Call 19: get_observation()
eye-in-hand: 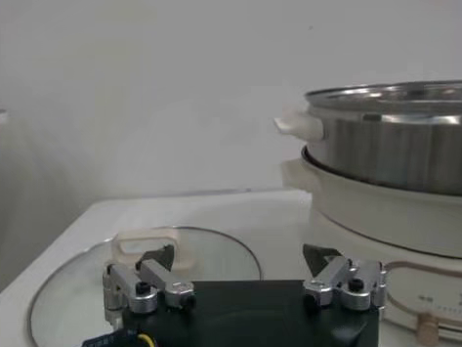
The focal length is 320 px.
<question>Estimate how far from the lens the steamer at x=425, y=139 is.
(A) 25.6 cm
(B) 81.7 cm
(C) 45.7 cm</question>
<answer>A</answer>
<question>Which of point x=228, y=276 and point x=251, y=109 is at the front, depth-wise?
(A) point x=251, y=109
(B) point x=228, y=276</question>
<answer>B</answer>
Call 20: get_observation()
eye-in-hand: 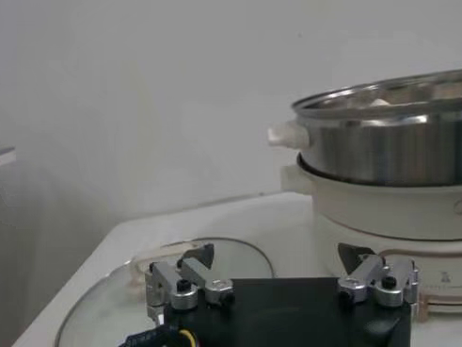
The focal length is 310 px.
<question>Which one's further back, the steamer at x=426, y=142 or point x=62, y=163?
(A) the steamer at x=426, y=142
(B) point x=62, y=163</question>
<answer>B</answer>
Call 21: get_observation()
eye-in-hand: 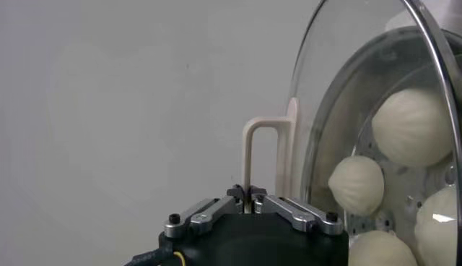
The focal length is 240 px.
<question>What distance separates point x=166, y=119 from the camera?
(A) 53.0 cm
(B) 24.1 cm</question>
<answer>A</answer>
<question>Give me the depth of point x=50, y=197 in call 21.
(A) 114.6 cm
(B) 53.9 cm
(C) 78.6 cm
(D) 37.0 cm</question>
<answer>B</answer>
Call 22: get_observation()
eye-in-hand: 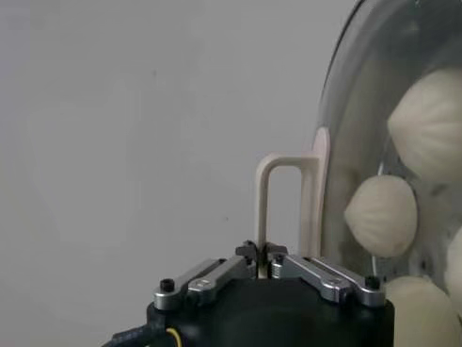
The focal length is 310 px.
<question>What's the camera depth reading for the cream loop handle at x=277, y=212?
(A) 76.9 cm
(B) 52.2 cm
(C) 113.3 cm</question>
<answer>B</answer>
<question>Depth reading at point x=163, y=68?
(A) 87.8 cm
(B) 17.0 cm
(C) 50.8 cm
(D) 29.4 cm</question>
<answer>C</answer>
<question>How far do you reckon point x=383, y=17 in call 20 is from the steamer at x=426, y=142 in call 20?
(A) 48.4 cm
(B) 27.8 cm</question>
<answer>A</answer>
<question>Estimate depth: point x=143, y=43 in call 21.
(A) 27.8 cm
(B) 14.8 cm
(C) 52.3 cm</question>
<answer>C</answer>
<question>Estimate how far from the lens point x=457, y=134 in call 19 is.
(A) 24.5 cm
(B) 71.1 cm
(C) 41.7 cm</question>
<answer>A</answer>
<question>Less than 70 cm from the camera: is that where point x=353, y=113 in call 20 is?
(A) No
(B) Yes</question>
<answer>B</answer>
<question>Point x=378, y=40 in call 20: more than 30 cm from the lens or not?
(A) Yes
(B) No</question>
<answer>A</answer>
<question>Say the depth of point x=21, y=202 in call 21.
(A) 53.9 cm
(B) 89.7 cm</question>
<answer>A</answer>
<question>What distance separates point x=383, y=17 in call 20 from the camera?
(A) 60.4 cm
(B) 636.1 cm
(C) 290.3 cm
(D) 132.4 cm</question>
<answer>A</answer>
